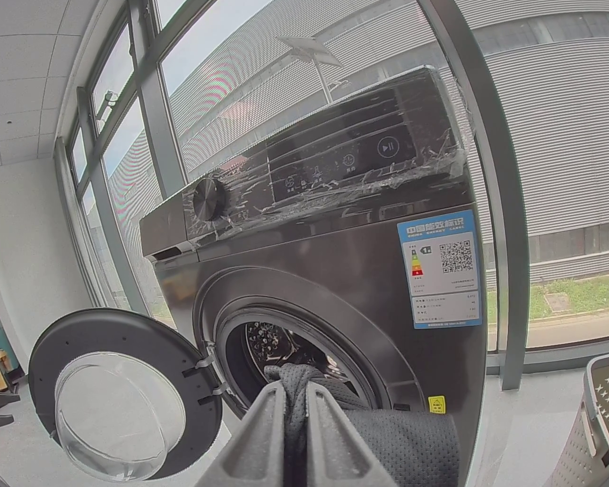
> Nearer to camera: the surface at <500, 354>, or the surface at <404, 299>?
The surface at <404, 299>.
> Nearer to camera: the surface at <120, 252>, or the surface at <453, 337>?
The surface at <453, 337>.
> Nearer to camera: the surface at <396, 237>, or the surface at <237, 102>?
The surface at <396, 237>.
